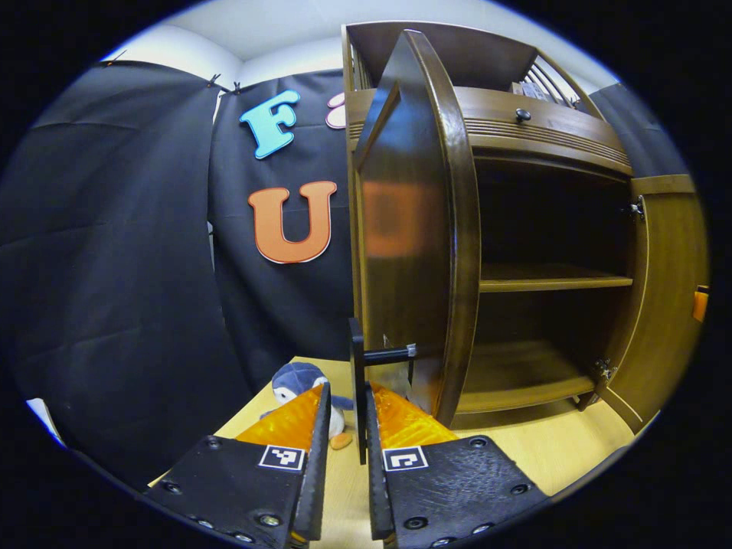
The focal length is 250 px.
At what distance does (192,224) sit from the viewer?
0.585m

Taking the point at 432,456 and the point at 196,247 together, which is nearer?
the point at 432,456

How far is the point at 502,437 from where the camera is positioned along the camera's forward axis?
13.87 inches

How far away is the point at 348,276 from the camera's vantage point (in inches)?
28.98

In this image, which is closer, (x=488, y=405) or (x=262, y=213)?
(x=488, y=405)

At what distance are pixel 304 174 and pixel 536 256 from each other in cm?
72.2

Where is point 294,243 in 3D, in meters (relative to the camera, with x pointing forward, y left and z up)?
(0.730, 0.221, 0.108)

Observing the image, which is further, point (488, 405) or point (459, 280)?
point (488, 405)

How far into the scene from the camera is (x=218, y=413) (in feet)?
2.032

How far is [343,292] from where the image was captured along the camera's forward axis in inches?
29.57

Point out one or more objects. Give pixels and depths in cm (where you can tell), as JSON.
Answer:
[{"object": "table", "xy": [542, 459]}, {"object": "penguin toy", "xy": [297, 383], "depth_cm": 33.7}]

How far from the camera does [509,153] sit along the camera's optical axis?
0.839ft

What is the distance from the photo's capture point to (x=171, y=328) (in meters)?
0.518

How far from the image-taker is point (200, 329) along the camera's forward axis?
0.615 meters

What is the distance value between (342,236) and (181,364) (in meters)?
0.672

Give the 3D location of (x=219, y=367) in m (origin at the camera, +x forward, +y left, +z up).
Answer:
(0.665, 0.493, -0.356)

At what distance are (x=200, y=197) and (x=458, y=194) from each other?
77.7 cm

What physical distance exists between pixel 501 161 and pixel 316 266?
1.967ft
